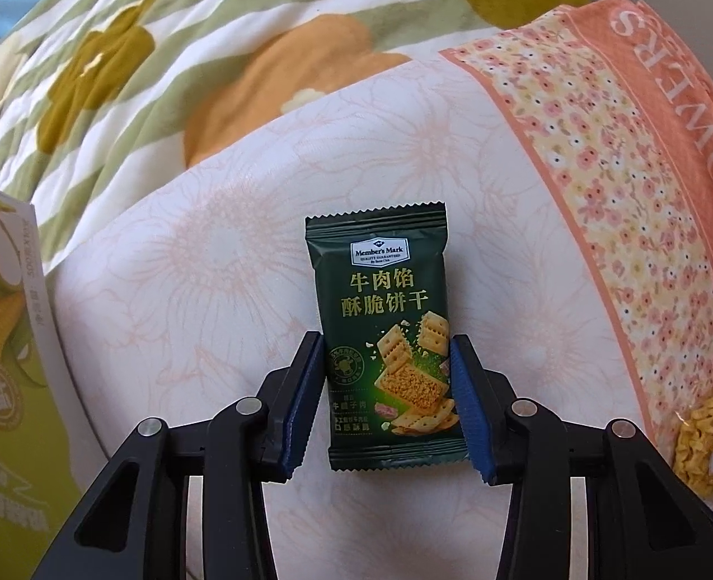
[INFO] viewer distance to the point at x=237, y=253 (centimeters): 13.4
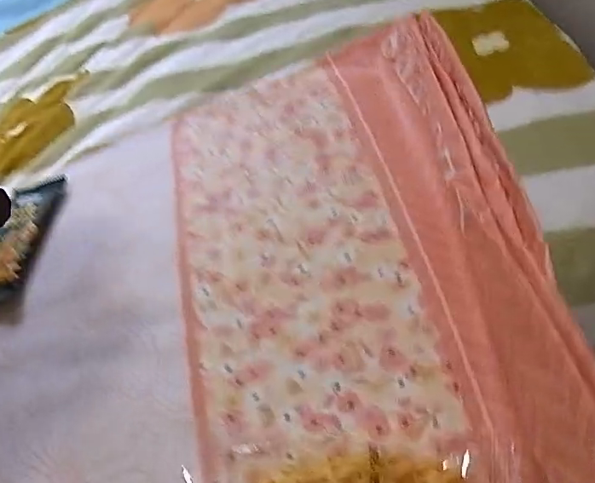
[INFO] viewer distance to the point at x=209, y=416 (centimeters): 20.4
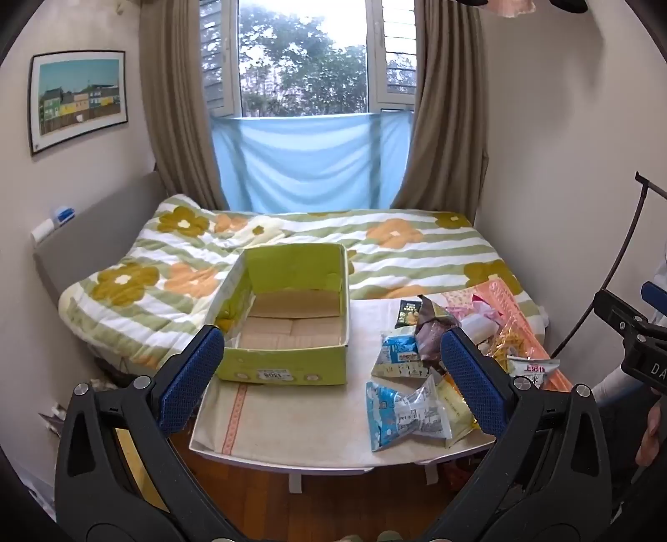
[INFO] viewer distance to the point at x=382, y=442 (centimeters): 30.1
